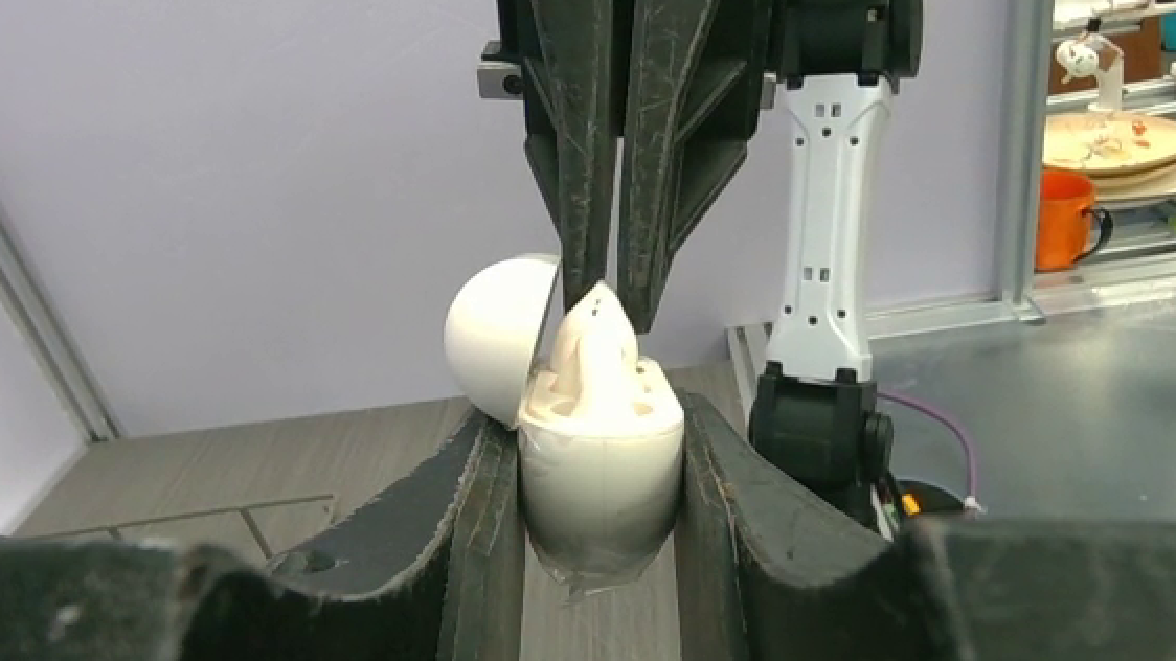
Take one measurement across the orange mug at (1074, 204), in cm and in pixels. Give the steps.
True size ≈ 9.4 cm
Endpoints: (1074, 172), (1074, 262)
Size in pixels = 262 − 172 = 90 px
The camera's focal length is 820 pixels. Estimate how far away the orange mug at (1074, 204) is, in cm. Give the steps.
Depth = focal length × true size / size in pixels = 820 × 9.4 / 90 = 85.6 cm
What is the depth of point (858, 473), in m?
0.527
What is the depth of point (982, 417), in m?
0.691
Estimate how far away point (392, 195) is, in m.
0.805
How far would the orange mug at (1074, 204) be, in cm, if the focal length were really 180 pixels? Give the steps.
Depth = focal length × true size / size in pixels = 180 × 9.4 / 90 = 18.8 cm
